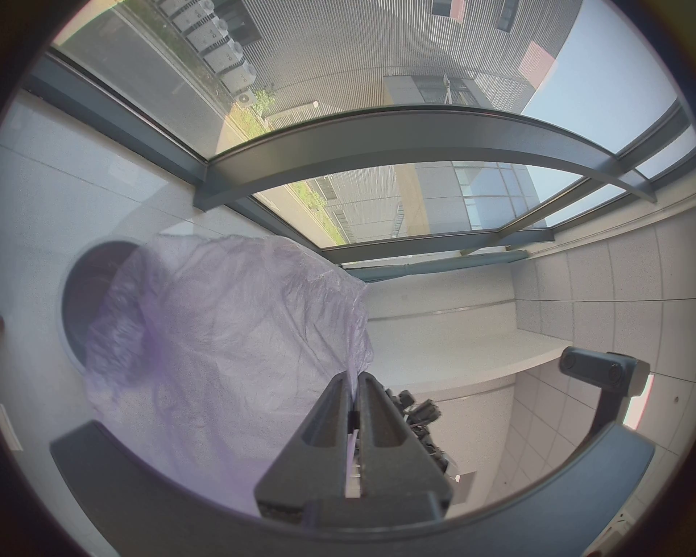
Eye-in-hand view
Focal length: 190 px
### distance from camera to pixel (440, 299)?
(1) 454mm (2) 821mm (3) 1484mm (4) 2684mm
4

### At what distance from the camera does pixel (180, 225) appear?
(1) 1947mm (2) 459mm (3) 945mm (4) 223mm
2

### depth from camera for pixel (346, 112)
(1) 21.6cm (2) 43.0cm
2

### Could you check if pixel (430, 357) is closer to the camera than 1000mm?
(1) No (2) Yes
1

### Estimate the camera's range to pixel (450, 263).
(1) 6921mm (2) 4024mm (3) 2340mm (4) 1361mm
3

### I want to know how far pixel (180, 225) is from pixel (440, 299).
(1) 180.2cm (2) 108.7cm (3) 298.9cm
3

